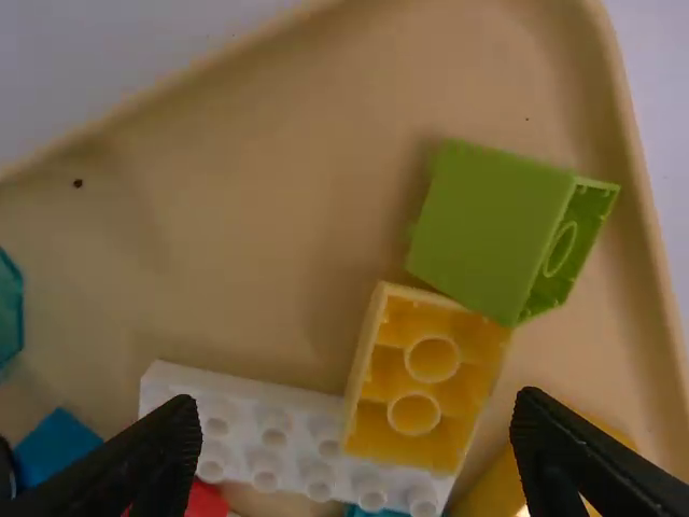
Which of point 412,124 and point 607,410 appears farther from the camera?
point 607,410

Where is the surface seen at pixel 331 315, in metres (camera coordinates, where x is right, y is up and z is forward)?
(-0.007, -0.015, 0.123)

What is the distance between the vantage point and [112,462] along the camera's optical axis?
2.49 inches

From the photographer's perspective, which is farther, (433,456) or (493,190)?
(433,456)

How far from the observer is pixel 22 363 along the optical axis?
0.132 metres

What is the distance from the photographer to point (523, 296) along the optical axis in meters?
0.085

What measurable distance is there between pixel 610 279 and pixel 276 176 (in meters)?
0.096

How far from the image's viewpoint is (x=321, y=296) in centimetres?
12.1

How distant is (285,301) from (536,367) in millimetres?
78

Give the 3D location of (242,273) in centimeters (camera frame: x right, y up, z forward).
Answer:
(-3.2, -0.3, 12.0)

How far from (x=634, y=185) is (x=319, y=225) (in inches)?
3.24

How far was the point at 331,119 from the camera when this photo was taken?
10.4cm

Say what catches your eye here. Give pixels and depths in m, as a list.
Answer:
- tray (269, 195): 0.111 m

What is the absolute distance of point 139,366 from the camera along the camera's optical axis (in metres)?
0.133

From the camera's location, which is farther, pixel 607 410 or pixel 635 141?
pixel 607 410

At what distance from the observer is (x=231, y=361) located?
0.130 metres

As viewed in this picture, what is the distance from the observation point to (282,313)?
124 millimetres

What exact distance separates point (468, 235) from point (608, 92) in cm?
5.0
